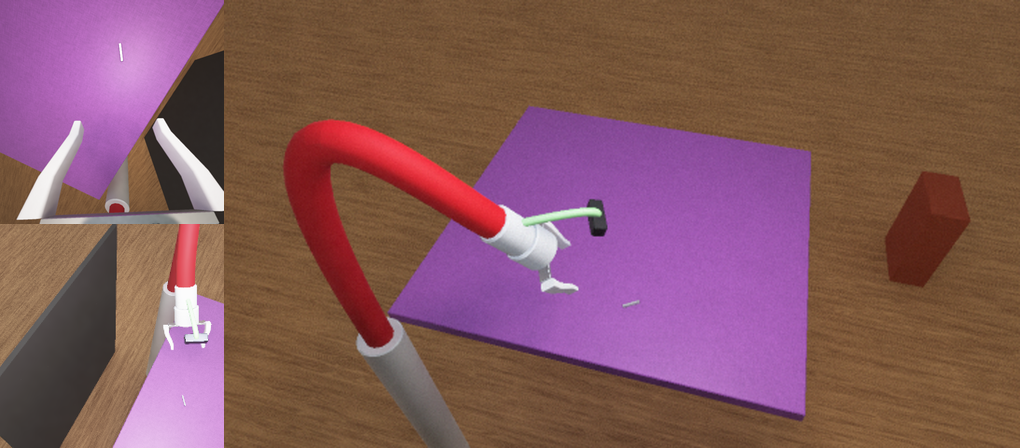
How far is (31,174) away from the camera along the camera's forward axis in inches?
61.89

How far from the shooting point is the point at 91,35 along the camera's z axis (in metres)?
0.252

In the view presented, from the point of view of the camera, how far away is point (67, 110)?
314 mm

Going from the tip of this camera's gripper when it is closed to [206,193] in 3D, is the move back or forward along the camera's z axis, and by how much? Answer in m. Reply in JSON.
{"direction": "back", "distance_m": 0.055}

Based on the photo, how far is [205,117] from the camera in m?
0.548

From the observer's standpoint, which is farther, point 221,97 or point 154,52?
point 221,97

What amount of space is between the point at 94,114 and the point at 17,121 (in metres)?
0.275

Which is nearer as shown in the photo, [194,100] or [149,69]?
[149,69]

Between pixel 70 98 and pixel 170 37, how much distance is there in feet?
0.961

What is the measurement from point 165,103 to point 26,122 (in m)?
1.097

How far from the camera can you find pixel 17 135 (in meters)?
0.365

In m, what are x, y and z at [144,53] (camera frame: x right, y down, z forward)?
(0.078, -0.142, 0.248)

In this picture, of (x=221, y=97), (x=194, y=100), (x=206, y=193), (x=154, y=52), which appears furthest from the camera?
(x=194, y=100)

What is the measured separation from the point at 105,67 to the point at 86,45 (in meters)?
0.073

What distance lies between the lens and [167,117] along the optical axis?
90.4 cm

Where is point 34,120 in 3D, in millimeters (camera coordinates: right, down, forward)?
(-254, 28, 339)

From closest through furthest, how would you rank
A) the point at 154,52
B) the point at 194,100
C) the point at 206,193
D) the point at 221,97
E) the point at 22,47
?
the point at 206,193, the point at 154,52, the point at 22,47, the point at 221,97, the point at 194,100

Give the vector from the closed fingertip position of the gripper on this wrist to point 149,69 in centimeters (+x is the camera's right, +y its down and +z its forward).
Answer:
(8.5, -12.1, 12.6)

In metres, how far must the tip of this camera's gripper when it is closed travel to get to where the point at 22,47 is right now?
0.352

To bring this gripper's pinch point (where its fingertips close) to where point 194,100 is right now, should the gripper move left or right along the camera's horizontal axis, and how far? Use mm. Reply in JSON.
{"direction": "right", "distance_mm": 546}

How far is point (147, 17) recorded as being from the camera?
22.9 cm

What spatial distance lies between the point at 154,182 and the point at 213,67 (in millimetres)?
1381

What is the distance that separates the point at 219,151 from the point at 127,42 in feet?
1.798

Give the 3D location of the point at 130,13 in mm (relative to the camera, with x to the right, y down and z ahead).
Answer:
(42, -222, 230)

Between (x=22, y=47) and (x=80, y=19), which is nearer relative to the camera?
(x=80, y=19)

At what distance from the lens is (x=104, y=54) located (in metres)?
0.259

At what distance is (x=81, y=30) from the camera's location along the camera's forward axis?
0.251 meters
